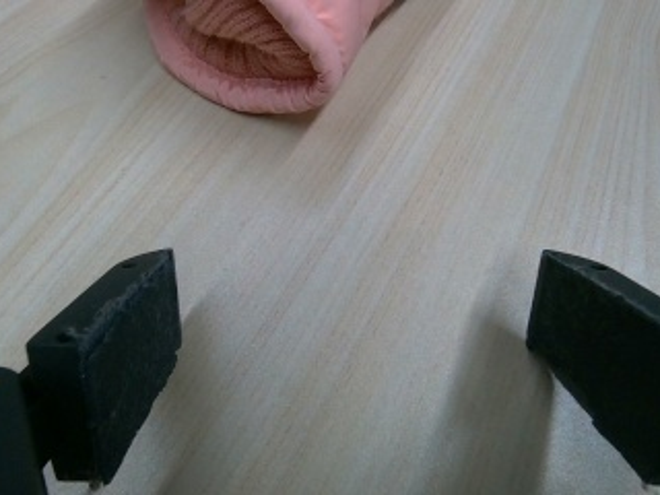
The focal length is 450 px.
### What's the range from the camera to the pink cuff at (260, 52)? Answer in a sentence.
That's 12.1 centimetres.

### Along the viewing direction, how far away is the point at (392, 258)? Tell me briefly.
Roughly 11.5 centimetres from the viewpoint.

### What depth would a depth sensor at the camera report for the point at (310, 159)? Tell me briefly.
12.8 centimetres.

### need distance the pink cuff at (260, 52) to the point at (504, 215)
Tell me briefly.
Best guess: 7.9 centimetres.

